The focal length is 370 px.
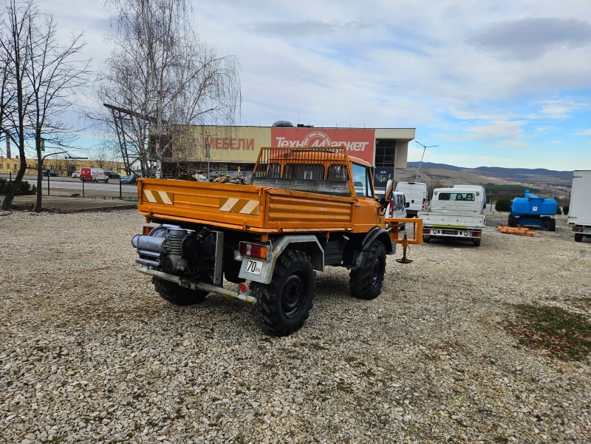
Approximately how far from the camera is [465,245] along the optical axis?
44.1 ft

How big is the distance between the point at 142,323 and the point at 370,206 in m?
3.60

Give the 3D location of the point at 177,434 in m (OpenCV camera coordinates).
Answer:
(-0.82, 1.47, 2.58)

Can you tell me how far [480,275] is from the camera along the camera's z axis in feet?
27.4

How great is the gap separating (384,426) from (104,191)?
3204cm

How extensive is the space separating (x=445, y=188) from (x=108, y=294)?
43.4ft

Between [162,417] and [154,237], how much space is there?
1.96 meters

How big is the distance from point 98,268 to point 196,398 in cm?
511

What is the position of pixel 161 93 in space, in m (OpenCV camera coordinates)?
(-5.95, -5.68, 16.42)

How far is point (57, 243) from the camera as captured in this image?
364 inches

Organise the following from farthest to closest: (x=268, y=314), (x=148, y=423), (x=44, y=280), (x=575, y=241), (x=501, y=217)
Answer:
(x=501, y=217) > (x=575, y=241) > (x=44, y=280) > (x=268, y=314) > (x=148, y=423)

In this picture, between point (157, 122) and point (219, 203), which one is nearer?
point (219, 203)

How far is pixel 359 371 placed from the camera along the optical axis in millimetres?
3625

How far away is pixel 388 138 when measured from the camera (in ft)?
120

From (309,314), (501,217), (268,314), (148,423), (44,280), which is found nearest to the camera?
(148,423)

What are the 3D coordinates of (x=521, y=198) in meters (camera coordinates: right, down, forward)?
(11.76, -1.21, 19.23)

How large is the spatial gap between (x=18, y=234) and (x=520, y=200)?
2125 cm

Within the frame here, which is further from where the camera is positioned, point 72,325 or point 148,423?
point 72,325

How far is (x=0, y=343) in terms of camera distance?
371 centimetres

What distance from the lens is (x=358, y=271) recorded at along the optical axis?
577 cm

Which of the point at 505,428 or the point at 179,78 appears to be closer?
the point at 505,428

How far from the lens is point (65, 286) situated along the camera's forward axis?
19.2 ft

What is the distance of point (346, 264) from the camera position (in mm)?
5730
